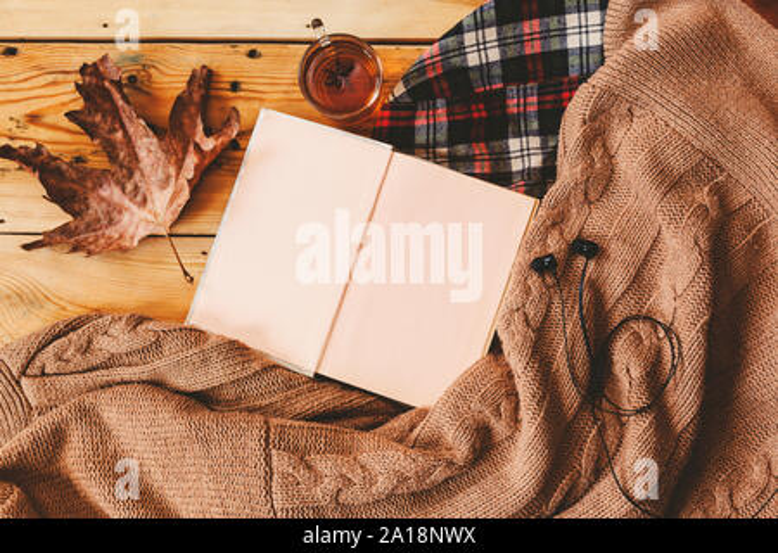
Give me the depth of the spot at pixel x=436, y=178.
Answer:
0.744 m
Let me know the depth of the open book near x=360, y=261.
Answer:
0.742 m
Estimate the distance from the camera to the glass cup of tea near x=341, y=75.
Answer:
0.759 m
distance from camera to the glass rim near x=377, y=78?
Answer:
0.754 m
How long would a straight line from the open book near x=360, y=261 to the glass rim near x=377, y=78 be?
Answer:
0.172 m
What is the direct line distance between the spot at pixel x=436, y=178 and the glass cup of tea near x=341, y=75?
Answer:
0.134 m
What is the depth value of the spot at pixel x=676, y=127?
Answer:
0.698 m
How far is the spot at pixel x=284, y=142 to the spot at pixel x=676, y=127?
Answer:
0.349 m
